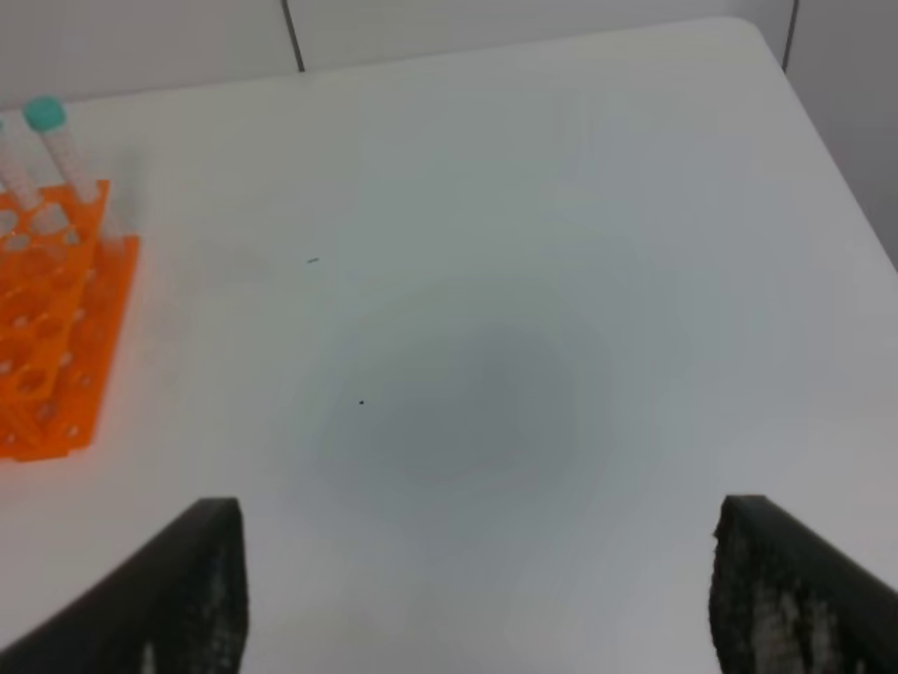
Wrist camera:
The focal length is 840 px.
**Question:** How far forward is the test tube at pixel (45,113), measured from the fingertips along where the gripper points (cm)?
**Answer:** 38.4 cm

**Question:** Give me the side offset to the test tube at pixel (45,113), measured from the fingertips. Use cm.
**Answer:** 22.3 cm to the left

